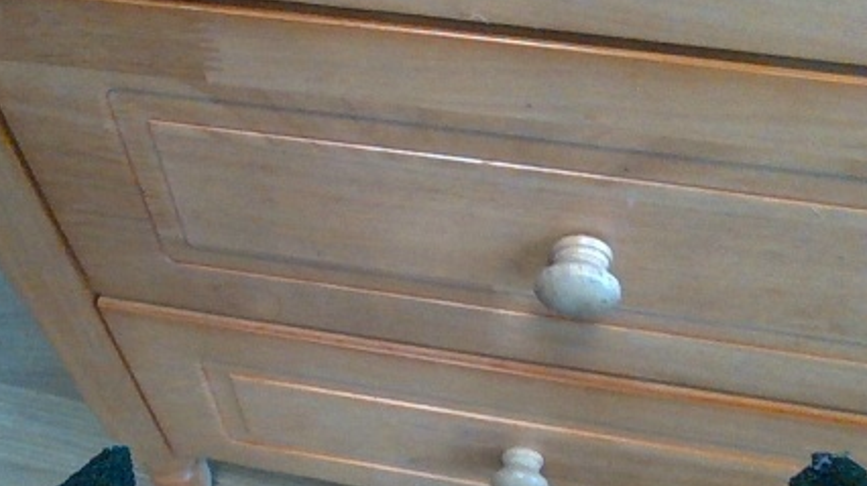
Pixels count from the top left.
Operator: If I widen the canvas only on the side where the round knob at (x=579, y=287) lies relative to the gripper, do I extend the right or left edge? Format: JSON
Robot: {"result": "right"}
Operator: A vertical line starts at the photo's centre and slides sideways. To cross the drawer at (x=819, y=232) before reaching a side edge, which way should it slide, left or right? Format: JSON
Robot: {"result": "right"}
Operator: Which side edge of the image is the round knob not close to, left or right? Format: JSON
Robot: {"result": "left"}
